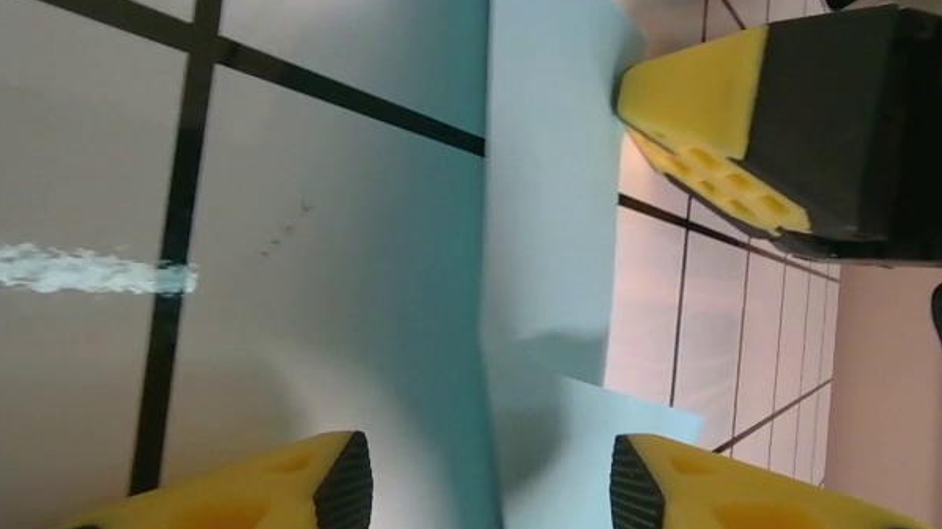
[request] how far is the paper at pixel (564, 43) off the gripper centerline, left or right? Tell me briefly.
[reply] For the paper: 1.9 cm right.
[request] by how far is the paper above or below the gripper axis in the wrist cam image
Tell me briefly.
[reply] Move 4.6 cm up.
